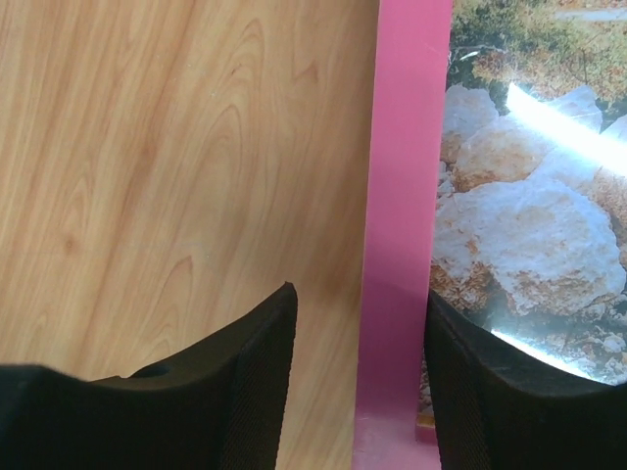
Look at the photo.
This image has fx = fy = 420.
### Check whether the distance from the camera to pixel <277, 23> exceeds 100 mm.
yep

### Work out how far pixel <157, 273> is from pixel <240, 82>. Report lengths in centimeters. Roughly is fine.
8 cm

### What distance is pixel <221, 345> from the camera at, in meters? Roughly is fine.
0.09 m

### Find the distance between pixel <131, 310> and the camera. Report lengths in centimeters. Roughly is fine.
19 cm

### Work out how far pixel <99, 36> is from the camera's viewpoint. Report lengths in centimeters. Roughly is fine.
17 cm

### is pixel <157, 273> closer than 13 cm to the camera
nope

